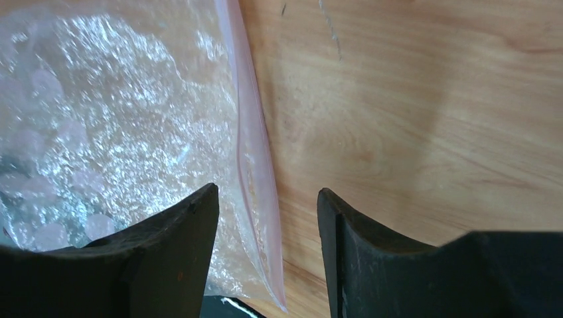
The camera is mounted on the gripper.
[request] Can you tell if pixel <215, 201> is closer to the camera than the zipper at <251, 152>? (Y/N)
[reply] Y
[request] Depth estimate for pixel <313, 258>, please. In inches, please.
[reply] I'd estimate 8.4 in.
[request] How far does pixel <336, 63> lie from the point of view of this shot, in inches?
[reply] Somewhere near 6.7 in.
[request] distance camera pixel <390, 244>
In inches, please.
[reply] Pixel <390, 244> sits about 2.9 in away.
